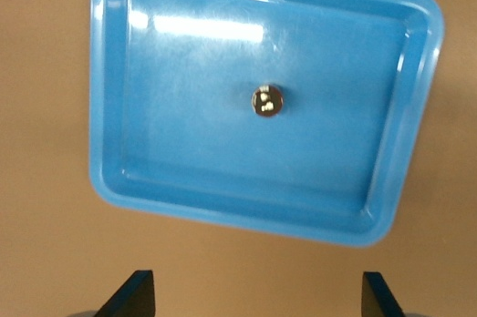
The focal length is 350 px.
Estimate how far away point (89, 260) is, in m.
0.443
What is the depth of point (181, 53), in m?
0.368
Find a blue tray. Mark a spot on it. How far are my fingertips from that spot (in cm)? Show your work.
Where the fingertips would meet: at (257, 291), depth ~ 16.4 cm
Blue tray: at (122, 191), depth ~ 39.2 cm
Ahead = object depth - fingertip depth = 39.2 - 16.4 = 22.8 cm
Right of the fingertips ~ -16.5 cm
Down from the fingertips ~ -2.4 cm
Straight-line distance = sqrt(ahead**2 + right**2 + down**2) = sqrt(22.8**2 + (-16.5)**2 + (-2.4)**2) = 28.2 cm
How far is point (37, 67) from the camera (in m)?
0.378
